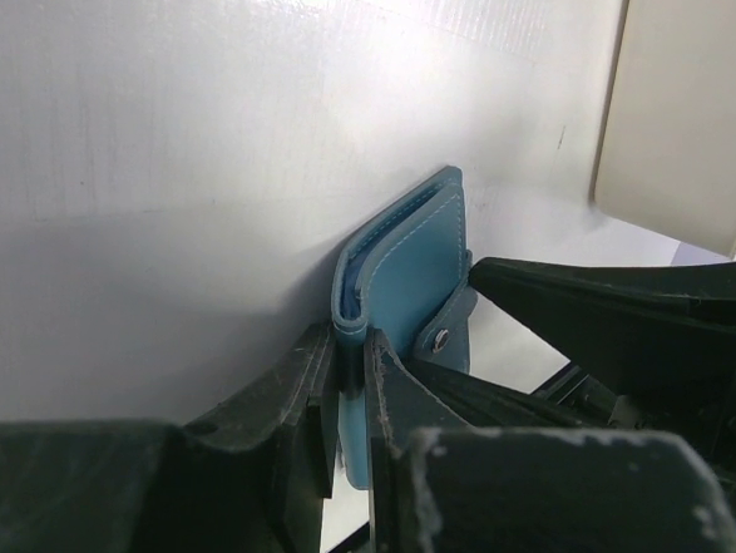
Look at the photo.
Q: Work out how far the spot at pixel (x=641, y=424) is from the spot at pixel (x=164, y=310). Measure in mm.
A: approximately 168 mm
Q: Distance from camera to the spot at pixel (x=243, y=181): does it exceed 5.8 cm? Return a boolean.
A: true
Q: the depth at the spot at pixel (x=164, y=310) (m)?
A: approximately 0.108 m
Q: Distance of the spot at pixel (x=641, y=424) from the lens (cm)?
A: approximately 17.8 cm
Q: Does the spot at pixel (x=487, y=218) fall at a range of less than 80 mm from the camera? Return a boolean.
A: false
